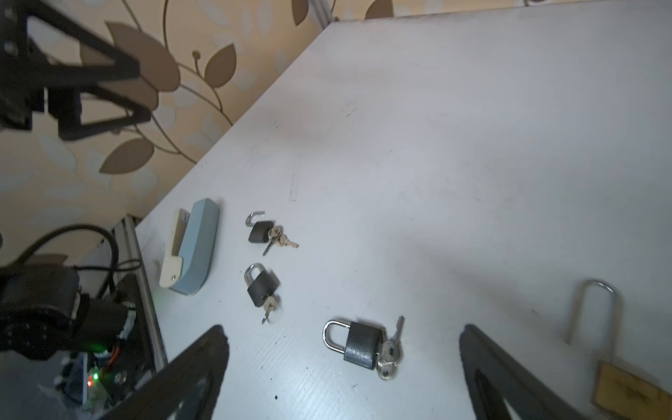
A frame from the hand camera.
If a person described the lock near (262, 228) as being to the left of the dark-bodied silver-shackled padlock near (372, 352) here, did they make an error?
no

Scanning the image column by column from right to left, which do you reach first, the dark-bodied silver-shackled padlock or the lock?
the dark-bodied silver-shackled padlock

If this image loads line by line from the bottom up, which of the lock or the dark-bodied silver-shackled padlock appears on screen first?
the dark-bodied silver-shackled padlock

